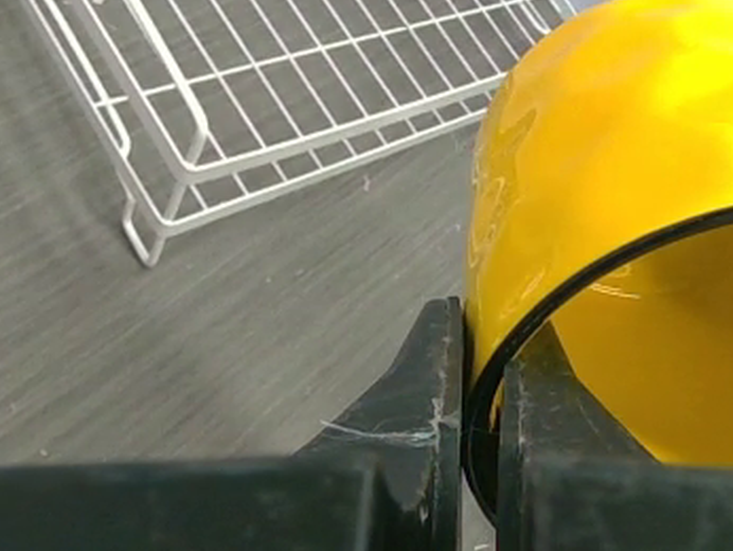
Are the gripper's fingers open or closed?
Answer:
Nearly closed, pinching a rim.
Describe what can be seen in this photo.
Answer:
Two dark gripper fingers hold the rim of a shiny yellow, cup-like object with a black edge. Behind it, a white wire rack with short legs stands on a grey, streaked surface.
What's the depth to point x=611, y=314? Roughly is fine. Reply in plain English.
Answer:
The distance between the lens and point x=611, y=314 is 173 mm.
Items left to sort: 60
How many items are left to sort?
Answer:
60 items
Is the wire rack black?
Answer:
No, it's white.
